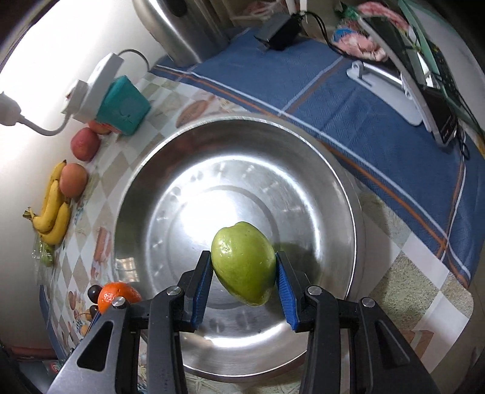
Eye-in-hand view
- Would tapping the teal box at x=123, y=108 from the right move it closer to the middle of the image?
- no
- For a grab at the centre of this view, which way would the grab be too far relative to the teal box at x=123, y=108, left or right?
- right
